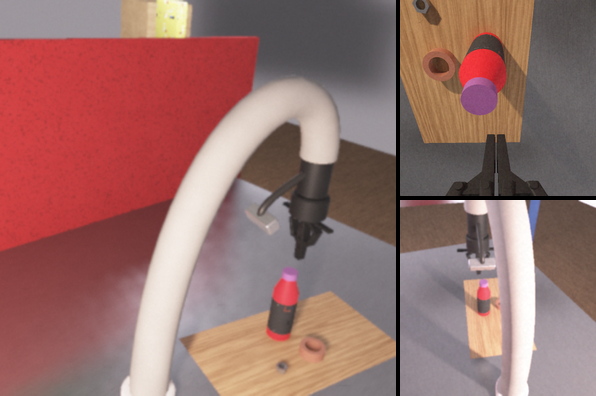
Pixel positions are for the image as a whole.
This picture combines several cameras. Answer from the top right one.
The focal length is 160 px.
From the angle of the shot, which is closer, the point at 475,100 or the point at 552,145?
the point at 475,100

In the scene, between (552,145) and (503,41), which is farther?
(552,145)

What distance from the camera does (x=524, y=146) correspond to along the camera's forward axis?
38.5cm

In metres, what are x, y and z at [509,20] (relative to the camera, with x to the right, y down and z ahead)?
(0.017, -0.113, 0.238)

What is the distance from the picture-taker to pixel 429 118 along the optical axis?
334 mm

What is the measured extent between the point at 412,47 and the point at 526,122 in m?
0.251

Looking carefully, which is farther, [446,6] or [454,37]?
[454,37]

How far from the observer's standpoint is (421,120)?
1.104ft

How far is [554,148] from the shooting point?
389 mm

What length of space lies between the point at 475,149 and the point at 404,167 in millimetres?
204

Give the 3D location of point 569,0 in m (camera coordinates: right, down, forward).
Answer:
(0.099, -0.135, 0.226)

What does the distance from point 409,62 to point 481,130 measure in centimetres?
19.0

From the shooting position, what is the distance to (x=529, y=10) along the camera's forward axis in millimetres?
231

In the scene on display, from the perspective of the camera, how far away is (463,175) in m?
0.445

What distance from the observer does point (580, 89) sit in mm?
302

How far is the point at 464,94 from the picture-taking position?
5.05 inches

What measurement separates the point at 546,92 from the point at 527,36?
0.109 meters
